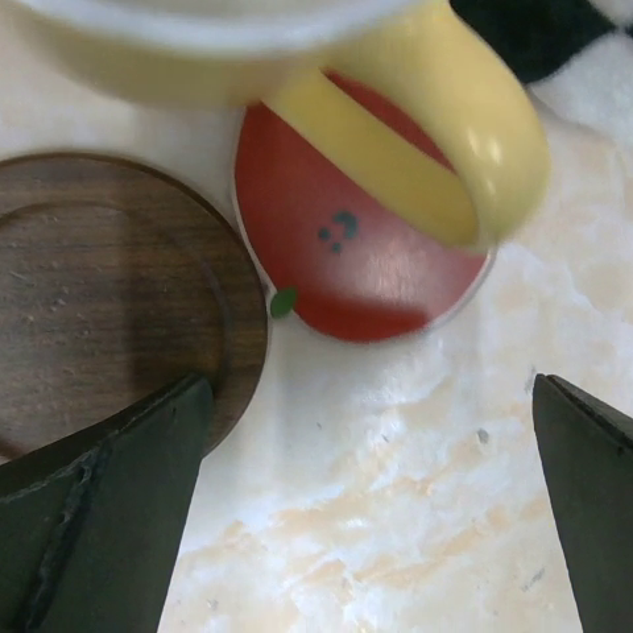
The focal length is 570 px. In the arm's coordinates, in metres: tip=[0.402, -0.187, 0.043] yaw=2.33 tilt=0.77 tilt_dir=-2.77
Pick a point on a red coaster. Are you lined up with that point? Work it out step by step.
Red coaster: pixel (372, 282)
Spot straight below the gripper: (338, 367)
Error right in the picture ≈ 0.010 m
Error up in the picture ≈ 0.025 m
Picture right, in the arm's axes = (cos(yaw), sin(yaw)) = (cos(2.33), sin(2.33)) = (-0.688, 0.725)
Picture up, in the arm's axes = (-sin(yaw), cos(yaw)) = (-0.725, -0.688)
Move = error right * picture right + error up * picture up = 0.010 * (-0.688, 0.725) + 0.025 * (-0.725, -0.688) = (-0.025, -0.010) m
New position = tip + move = (0.402, -0.187) + (-0.025, -0.010) = (0.377, -0.197) m
Distance to move = sqrt((-0.025)^2 + (-0.010)^2) = 0.027 m
Lined up (within 0.02 m)? 0.027 >= 0.02, so no
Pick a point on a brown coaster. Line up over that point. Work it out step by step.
Brown coaster: pixel (69, 286)
Spot straight below the gripper: (338, 367)
Error right in the picture ≈ -0.071 m
Error up in the picture ≈ 0.028 m
Picture right, in the arm's axes = (cos(yaw), sin(yaw)) = (cos(2.33), sin(2.33)) = (-0.688, 0.725)
Picture up, in the arm's axes = (-sin(yaw), cos(yaw)) = (-0.725, -0.688)
Move = error right * picture right + error up * picture up = -0.071 * (-0.688, 0.725) + 0.028 * (-0.725, -0.688) = (0.029, -0.071) m
New position = tip + move = (0.402, -0.187) + (0.029, -0.071) = (0.431, -0.258) m
Distance to move = sqrt(0.029^2 + (-0.071)^2) = 0.077 m
Lined up already (within 0.02 m)? 0.077 >= 0.02, so no
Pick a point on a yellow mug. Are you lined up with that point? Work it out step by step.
Yellow mug: pixel (410, 58)
Spot straight below the gripper: (338, 367)
Error right in the picture ≈ -0.020 m (measured in the arm's xy plane; from this camera angle, the point appears right of the landing spot)
Error up in the picture ≈ 0.063 m
Picture right, in the arm's axes = (cos(yaw), sin(yaw)) = (cos(2.33), sin(2.33)) = (-0.688, 0.725)
Picture up, in the arm's axes = (-sin(yaw), cos(yaw)) = (-0.725, -0.688)
Move = error right * picture right + error up * picture up = -0.020 * (-0.688, 0.725) + 0.063 * (-0.725, -0.688) = (-0.032, -0.058) m
New position = tip + move = (0.402, -0.187) + (-0.032, -0.058) = (0.370, -0.245) m
Distance to move = sqrt((-0.032)^2 + (-0.058)^2) = 0.066 m
Lined up (within 0.02 m)? 0.066 >= 0.02, so no
